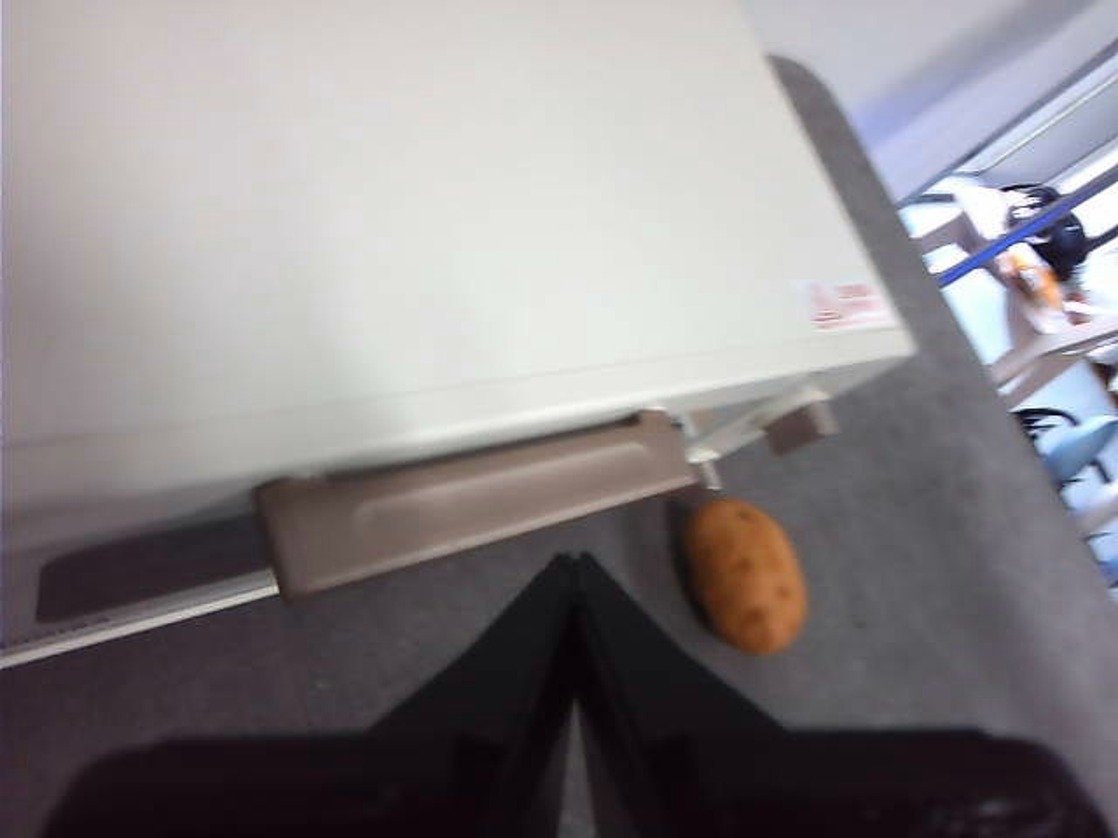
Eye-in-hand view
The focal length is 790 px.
Give the depth of the bar handle relative to the camera. Report lengths in centimeters. Roughly is fine. Write numbers in words.
=> twenty-one centimetres
is the potato over 3 centimetres wide
True or false?
=> true
Roughly how long would you say the potato is in centimeters? Roughly is fine. Write numbers in words.
=> nine centimetres
How far off is the potato from whoever took this picture in centimeters? Roughly is fine. Write numbers in words.
=> forty-five centimetres
